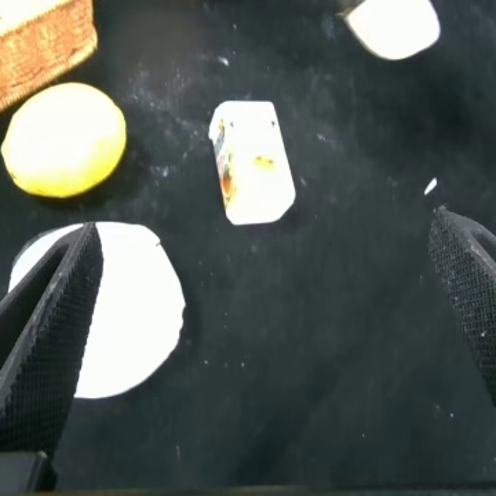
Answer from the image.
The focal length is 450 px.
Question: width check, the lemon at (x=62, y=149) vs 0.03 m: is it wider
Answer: Yes

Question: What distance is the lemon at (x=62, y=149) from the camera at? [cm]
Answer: 26.8 cm

